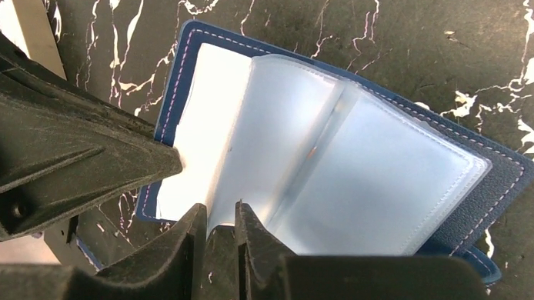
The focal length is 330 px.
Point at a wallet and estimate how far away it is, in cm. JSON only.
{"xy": [365, 178], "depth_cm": 13.0}
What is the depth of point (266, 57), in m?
0.130
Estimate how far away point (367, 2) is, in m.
0.145
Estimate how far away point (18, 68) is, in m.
0.134
